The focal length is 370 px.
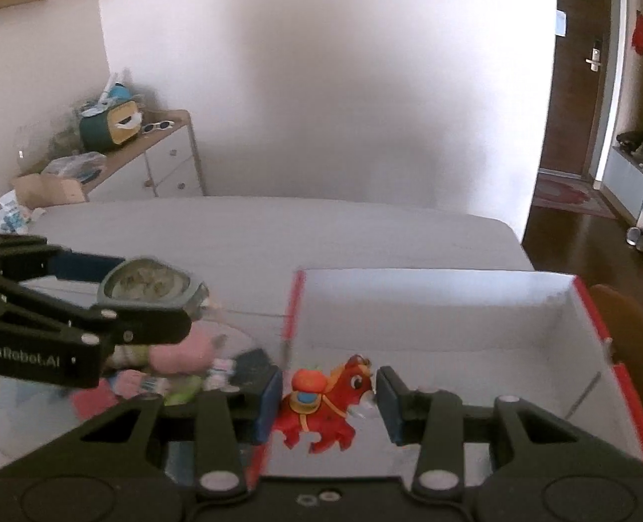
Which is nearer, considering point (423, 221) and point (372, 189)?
point (423, 221)

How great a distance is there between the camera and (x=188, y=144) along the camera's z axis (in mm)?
1199

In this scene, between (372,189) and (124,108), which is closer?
(124,108)

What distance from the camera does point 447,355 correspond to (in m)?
0.366

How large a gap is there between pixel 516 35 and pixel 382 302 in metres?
1.008

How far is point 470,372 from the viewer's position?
13.66 inches

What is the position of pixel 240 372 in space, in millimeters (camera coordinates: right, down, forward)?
(-80, 108, 346)

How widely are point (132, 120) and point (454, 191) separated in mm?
1071

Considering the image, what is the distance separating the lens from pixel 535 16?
785 mm

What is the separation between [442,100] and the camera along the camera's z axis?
1022 mm

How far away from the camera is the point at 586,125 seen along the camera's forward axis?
208.1 centimetres

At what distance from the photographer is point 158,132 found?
1085mm

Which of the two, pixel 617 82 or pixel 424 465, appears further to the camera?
pixel 617 82

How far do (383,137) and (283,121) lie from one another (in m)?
0.321

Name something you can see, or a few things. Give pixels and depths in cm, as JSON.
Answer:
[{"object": "brown chair", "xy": [638, 341], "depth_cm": 32.9}, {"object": "white table", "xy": [264, 232], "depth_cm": 57.2}, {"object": "red toy horse", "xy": [326, 409], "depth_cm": 11.9}]

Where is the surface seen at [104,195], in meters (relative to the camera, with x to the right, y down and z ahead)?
(-0.553, -0.177, 0.830)

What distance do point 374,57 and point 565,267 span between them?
1333 millimetres

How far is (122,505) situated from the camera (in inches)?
1.74
